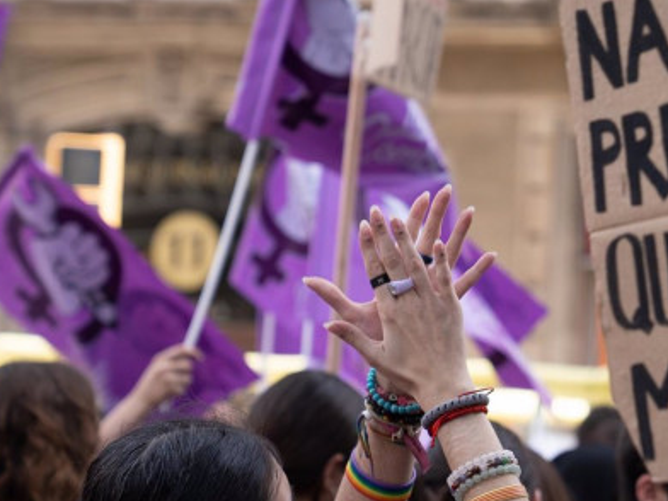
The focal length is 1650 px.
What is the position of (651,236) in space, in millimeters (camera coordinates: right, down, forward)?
(409, -19, 2108)

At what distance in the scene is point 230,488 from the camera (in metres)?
2.06

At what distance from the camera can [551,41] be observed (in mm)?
12359

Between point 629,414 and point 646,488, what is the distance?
5.00 feet

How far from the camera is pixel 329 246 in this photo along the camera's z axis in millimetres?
5147

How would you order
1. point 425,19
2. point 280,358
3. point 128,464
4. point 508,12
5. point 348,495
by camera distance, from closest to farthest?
1. point 128,464
2. point 348,495
3. point 425,19
4. point 280,358
5. point 508,12

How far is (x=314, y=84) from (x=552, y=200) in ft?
25.2

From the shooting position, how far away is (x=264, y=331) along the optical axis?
5.87 metres

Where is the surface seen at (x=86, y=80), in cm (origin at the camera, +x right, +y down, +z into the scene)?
(-201, -137, 1348)

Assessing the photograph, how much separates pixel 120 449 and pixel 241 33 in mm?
10940

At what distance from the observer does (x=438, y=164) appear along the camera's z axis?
488cm

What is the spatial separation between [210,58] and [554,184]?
2957 mm

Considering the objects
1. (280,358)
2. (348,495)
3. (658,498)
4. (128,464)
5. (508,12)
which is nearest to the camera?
(128,464)

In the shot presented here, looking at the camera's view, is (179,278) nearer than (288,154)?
No

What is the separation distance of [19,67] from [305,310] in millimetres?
8524

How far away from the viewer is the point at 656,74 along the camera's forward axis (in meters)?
2.17

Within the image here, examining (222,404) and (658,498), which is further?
(658,498)

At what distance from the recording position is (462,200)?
1219 cm

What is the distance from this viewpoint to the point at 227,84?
13.2 metres

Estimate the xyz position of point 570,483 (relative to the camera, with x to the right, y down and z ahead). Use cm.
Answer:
(72, 71, 499)

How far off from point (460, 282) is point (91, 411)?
4.45 ft

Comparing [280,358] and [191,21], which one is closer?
[280,358]

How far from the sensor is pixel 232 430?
2.15 m
